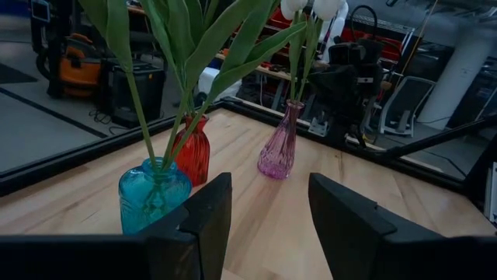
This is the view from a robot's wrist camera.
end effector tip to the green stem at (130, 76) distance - 13.4 centimeters
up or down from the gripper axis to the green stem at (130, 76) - up
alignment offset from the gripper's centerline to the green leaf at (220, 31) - left 3.1 centimeters, up 6.8 centimeters
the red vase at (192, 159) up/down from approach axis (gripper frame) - down 9.5 centimeters
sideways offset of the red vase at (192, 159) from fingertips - left 9.7 centimeters
